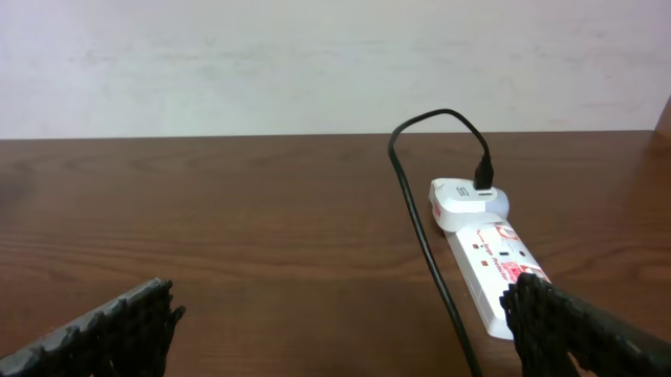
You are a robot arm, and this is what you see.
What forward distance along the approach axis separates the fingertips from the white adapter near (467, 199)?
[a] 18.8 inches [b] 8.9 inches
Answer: b
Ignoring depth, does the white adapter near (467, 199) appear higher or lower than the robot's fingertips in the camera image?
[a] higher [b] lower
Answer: a
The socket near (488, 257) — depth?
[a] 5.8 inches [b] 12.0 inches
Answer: b
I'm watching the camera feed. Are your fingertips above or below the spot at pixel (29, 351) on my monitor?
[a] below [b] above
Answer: b
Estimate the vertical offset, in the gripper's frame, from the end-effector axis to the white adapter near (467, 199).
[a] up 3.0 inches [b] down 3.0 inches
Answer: b
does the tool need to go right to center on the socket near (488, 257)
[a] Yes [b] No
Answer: a
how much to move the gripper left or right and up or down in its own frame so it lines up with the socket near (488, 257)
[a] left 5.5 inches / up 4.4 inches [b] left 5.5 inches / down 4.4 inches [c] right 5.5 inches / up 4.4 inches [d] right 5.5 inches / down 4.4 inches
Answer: d
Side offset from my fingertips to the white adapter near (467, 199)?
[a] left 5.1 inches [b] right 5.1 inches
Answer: b
